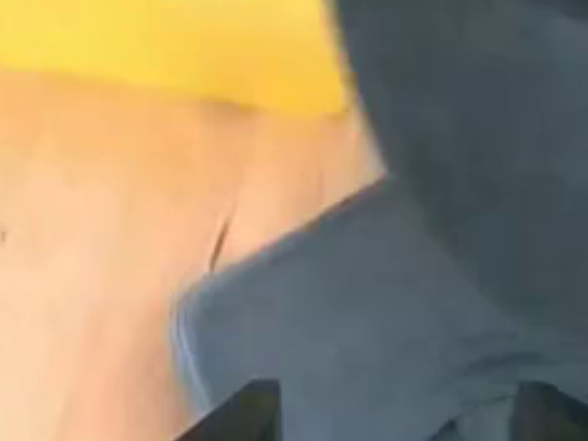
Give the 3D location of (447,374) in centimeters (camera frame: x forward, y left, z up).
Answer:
(30.5, -5.9, -5.9)

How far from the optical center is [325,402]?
0.297 m

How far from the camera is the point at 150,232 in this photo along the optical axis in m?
0.346

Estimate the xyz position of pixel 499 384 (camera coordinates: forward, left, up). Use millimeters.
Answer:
(302, -78, -63)

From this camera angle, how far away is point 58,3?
0.339 m

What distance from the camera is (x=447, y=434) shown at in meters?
0.299

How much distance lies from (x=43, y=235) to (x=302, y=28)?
0.137m

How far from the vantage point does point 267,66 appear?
1.155 ft

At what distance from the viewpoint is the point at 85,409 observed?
30.5cm

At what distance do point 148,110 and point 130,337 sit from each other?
111mm

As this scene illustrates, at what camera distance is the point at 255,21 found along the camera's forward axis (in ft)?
1.074

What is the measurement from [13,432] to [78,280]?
6.6 centimetres

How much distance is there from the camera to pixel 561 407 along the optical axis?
93 mm

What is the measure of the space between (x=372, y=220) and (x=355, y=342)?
0.049 m

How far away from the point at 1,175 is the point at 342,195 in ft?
0.488

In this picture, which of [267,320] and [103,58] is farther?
[103,58]

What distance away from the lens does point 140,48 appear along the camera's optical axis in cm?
35.6

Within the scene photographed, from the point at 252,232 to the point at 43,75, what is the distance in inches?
5.00

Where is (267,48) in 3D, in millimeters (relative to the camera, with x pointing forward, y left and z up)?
(342, 11, 70)
